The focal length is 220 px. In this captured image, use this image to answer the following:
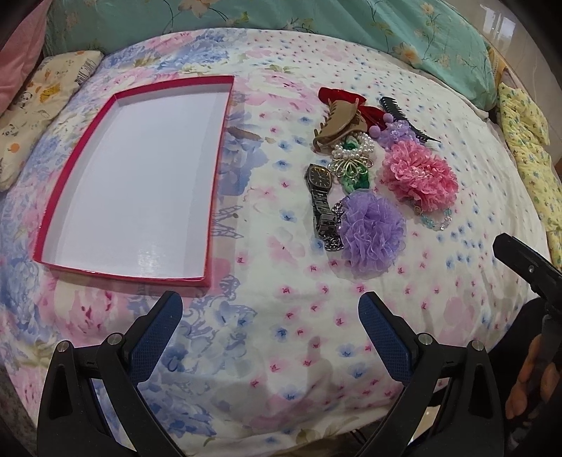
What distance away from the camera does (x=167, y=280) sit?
0.14 m

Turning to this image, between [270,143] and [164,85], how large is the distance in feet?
0.67

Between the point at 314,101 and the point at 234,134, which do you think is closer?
the point at 234,134

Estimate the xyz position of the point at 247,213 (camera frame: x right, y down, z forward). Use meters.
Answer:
(-0.021, -0.015, 0.196)

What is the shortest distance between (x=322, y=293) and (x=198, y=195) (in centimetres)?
14.4

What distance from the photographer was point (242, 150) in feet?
0.75

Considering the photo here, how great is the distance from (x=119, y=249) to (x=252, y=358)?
0.15 meters

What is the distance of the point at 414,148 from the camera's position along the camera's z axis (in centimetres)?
20.1

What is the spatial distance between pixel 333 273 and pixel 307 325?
0.171 feet

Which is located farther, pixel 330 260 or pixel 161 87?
pixel 161 87

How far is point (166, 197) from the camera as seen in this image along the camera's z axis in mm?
194

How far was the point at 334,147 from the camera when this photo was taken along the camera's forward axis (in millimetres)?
243

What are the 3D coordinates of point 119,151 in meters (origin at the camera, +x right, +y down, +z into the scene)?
(-0.194, -0.101, 0.214)

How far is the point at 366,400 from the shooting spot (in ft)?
0.42

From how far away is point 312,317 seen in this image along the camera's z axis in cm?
16.7

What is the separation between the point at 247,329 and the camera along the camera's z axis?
0.508ft

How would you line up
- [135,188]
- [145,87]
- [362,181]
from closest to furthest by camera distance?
[135,188] → [362,181] → [145,87]

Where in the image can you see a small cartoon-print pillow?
[31, 109]

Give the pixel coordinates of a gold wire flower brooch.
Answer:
(349, 165)
